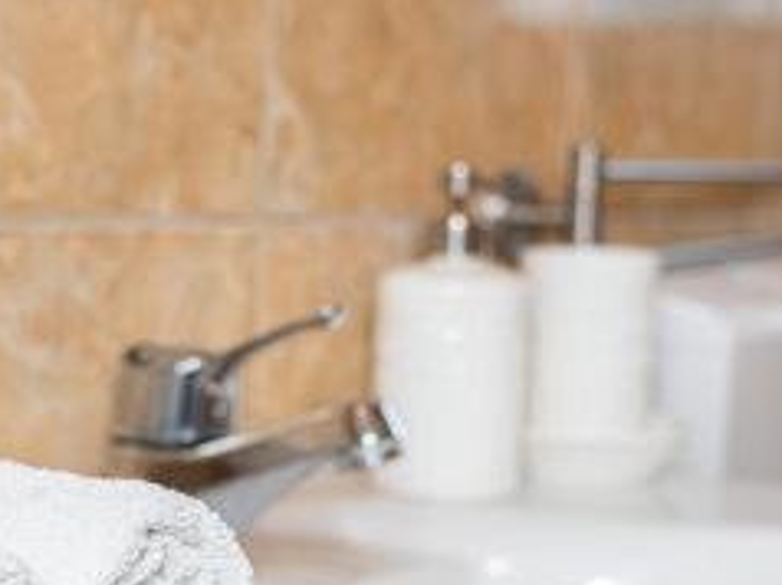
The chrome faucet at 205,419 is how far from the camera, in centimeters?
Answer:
130.5 cm
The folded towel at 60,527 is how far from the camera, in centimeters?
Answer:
97.5 cm
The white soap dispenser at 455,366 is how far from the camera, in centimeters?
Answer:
142.9 cm
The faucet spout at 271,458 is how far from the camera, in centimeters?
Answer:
127.1 cm
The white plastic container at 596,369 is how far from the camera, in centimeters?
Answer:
151.7 cm
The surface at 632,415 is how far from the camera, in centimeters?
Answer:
152.8 cm
